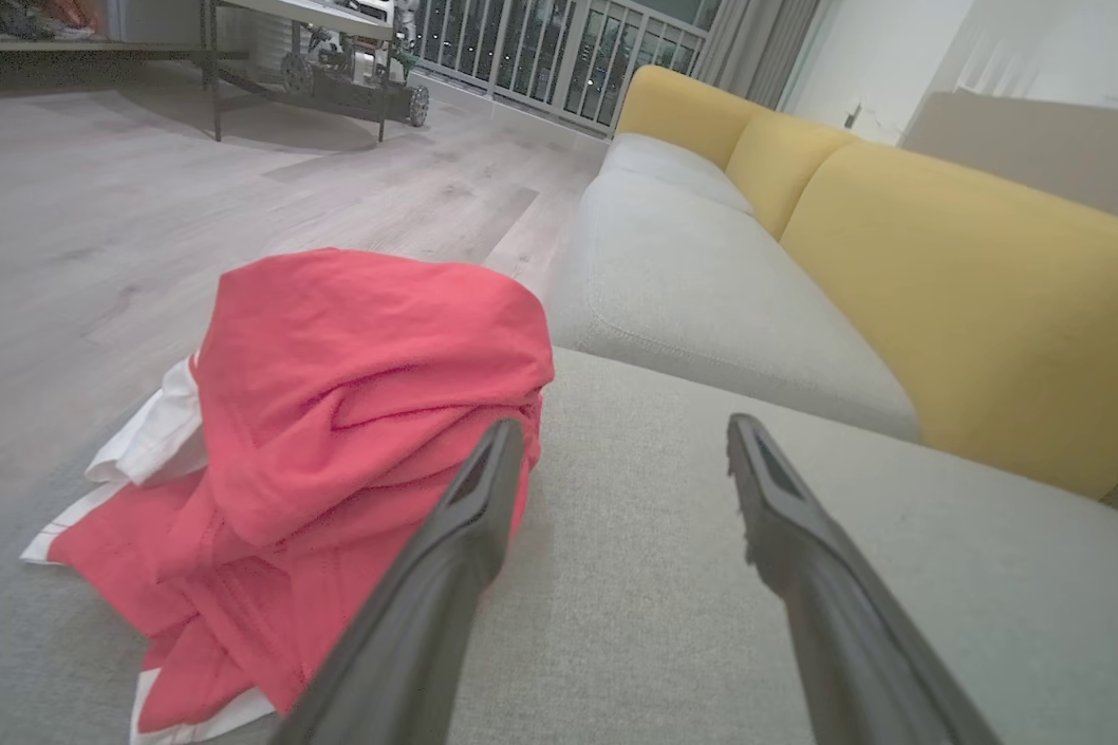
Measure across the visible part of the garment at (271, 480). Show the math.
Actual size ≈ 19.7 cm
Edge pixels: (114, 608), (518, 282)
Apparent size = √((518 − 114)² + (608 − 282)²) = 519 px
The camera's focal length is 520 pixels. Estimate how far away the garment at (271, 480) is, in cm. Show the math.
Distance = focal length × actual size ÷ apparent size = 520 × 19.7 ÷ 519 = 19.7 cm
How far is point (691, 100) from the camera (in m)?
2.635
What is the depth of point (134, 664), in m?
0.189
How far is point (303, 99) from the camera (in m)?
2.170
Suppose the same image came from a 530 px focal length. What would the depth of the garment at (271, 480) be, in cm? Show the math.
Distance = focal length × actual size ÷ apparent size = 530 × 19.7 ÷ 519 = 20.1 cm
